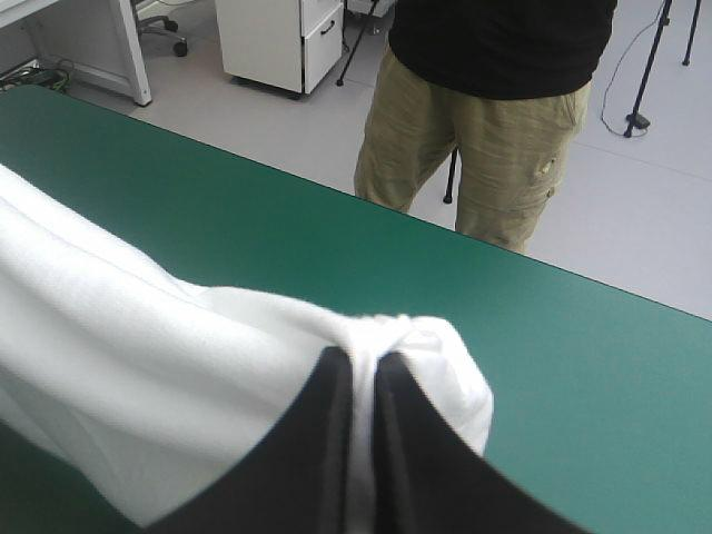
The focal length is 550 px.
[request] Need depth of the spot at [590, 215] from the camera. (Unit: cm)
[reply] 190 cm
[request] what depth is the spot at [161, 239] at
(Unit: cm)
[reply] 69 cm
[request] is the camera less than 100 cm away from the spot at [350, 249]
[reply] yes
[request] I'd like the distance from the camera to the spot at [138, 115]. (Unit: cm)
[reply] 236 cm
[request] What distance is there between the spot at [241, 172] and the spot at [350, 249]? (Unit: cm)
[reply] 22 cm
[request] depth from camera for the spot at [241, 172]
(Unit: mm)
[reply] 792 mm
